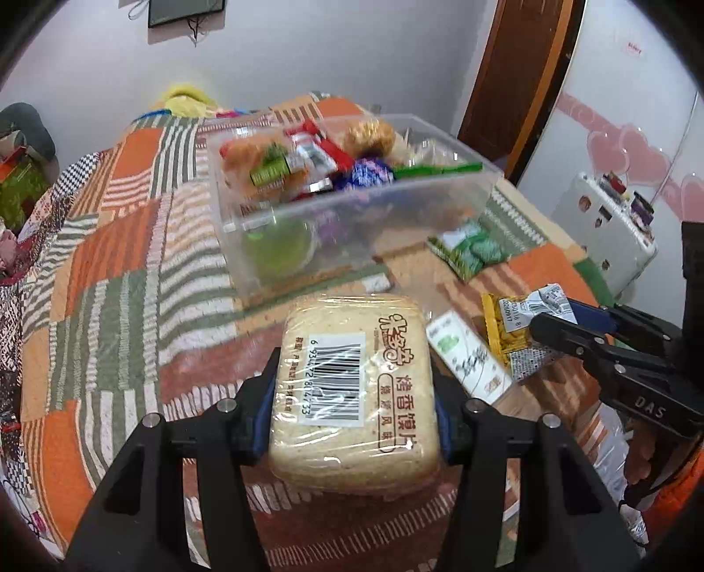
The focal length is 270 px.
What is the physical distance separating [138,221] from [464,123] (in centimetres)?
243.3

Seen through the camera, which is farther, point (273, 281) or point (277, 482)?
point (273, 281)

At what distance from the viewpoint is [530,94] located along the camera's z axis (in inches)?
47.63

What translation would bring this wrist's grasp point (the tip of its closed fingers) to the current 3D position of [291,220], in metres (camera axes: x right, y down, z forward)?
(-0.037, -0.074, 0.028)

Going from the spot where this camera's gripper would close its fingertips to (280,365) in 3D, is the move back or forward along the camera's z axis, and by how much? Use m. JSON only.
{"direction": "back", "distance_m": 0.039}

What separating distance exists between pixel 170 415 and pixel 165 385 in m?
0.024

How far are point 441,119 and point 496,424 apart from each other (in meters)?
2.457

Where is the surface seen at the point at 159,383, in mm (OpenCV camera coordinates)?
(-144, 72, 153)

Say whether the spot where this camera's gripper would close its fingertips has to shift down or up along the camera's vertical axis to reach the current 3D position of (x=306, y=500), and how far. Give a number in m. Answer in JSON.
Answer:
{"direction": "down", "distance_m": 0.076}

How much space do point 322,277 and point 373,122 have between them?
179 mm

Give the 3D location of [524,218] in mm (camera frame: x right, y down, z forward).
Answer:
(212, -83, 281)

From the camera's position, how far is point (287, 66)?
3.681 feet

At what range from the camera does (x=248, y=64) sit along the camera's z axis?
1008mm

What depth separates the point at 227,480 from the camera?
46mm

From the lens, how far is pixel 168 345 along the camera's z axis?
6.74 inches

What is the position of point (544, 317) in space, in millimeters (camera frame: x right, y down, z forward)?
(113, 19, 131)

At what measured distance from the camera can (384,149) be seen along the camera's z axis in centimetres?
25.7

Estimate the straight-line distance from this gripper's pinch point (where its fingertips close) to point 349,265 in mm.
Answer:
101

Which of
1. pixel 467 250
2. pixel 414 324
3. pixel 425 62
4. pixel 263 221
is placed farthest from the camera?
pixel 425 62

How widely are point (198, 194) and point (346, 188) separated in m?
0.200

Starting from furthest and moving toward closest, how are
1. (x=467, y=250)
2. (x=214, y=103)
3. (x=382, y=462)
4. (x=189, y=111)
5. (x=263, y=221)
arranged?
(x=214, y=103), (x=189, y=111), (x=467, y=250), (x=263, y=221), (x=382, y=462)

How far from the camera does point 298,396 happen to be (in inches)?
3.25

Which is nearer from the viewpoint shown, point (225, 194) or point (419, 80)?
point (225, 194)

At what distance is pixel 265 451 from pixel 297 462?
0.011 metres

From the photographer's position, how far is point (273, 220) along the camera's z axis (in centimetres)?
15.2

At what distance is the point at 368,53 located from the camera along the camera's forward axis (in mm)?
1232

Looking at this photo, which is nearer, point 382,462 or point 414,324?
point 382,462
